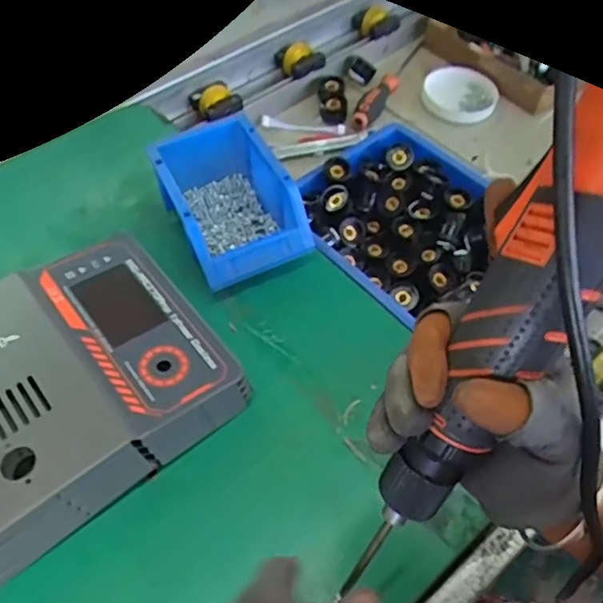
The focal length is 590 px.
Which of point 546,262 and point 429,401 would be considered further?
point 429,401

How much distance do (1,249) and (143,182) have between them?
15.5cm

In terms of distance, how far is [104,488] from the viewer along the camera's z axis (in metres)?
0.413

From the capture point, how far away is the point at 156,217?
0.600 m

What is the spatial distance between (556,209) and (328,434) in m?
0.292

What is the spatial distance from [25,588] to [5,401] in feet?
0.431

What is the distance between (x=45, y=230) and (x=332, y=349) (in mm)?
321

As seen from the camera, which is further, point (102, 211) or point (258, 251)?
point (102, 211)

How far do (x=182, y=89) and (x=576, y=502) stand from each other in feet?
2.165

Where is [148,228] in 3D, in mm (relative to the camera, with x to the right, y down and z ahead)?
(-153, -73, 591)

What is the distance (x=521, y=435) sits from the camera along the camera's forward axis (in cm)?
22.5

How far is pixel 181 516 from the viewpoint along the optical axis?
0.436 m

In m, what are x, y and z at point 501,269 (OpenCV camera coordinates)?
(0.076, -0.012, 0.225)

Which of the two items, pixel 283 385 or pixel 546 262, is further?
pixel 283 385

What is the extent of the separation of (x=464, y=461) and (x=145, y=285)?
0.307 m

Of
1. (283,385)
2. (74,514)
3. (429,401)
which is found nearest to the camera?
(429,401)

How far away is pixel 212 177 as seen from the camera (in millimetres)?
614

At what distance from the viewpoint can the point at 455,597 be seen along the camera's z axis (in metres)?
0.403

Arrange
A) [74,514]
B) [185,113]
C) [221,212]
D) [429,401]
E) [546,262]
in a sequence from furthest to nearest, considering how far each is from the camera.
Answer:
[185,113] > [221,212] > [74,514] > [429,401] > [546,262]

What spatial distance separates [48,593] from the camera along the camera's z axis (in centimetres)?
40.9

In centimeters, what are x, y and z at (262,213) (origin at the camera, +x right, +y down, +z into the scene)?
(-3.9, -8.8, 59.2)

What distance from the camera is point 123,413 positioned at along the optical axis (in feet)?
1.320

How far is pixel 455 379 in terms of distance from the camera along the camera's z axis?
0.796 feet
